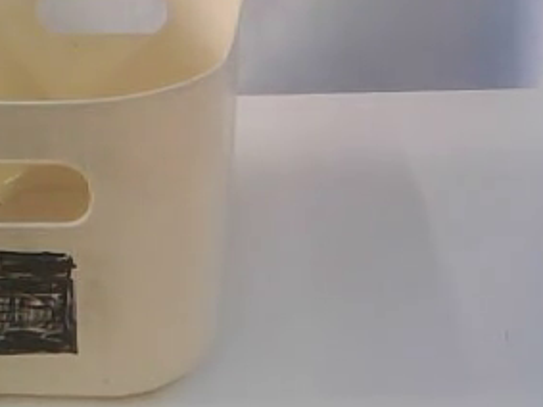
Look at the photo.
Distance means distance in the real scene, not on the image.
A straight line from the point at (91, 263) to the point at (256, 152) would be 302 mm long.
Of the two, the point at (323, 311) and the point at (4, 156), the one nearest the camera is the point at (4, 156).
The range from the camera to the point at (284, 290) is 493 mm.
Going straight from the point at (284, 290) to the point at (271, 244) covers 50 mm.
